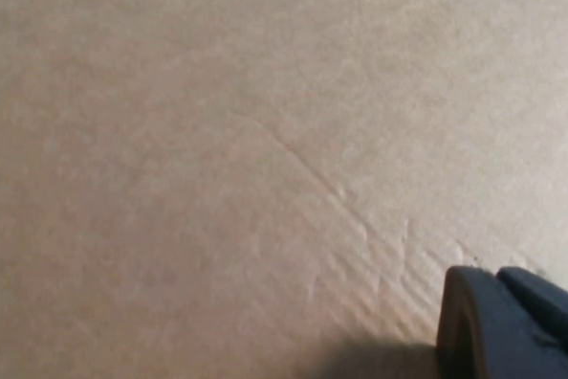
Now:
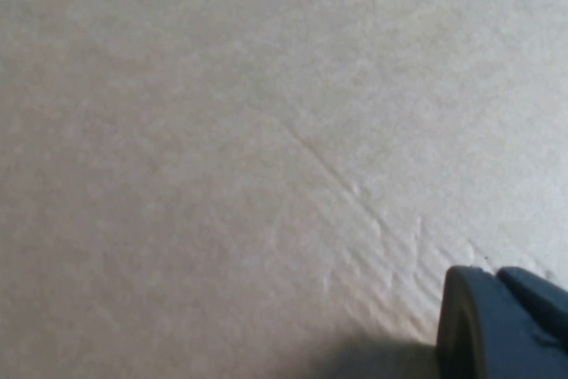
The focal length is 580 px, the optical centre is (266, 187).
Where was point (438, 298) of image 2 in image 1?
[426, 301]
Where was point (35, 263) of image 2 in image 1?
[14, 280]
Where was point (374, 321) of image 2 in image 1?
[360, 326]
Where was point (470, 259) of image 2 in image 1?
[459, 260]
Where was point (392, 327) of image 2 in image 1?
[378, 333]
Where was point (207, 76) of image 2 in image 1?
[188, 81]
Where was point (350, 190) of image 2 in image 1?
[336, 194]
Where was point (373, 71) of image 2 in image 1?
[359, 70]
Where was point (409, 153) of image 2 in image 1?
[396, 153]
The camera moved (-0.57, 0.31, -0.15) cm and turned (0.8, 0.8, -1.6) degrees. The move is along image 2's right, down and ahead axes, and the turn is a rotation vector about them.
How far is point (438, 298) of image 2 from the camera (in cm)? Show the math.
In image 1: (426, 301)
Lens distortion: small
Corrected for the turn = (426, 301) rotated by (-0.8, -0.8, 1.6) degrees = (414, 313)
Disparity in x = 414 - 438 = -24 px
Pixels from centre = 414 - 266 = 148 px
Depth = (focal length * move right - pixels from centre * move ahead) / disparity = (580 * (-0.57) - 148 * (-0.15)) / (-24) = (-330.6 - (-22.2)) / (-24) = -308.4 / (-24) = 12.8 cm
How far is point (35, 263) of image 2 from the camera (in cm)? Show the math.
In image 1: (14, 280)
Lens distortion: small
Corrected for the turn = (14, 280) rotated by (-0.8, -0.8, 1.6) degrees = (1, 282)
Disparity in x = 1 - 35 = -34 px
Pixels from centre = 1 - 266 = -265 px
Depth = (focal length * move right - pixels from centre * move ahead) / disparity = (580 * (-0.57) - (-265) * (-0.15)) / (-34) = (-330.6 - 39.75) / (-34) = -370.35 / (-34) = 10.9 cm
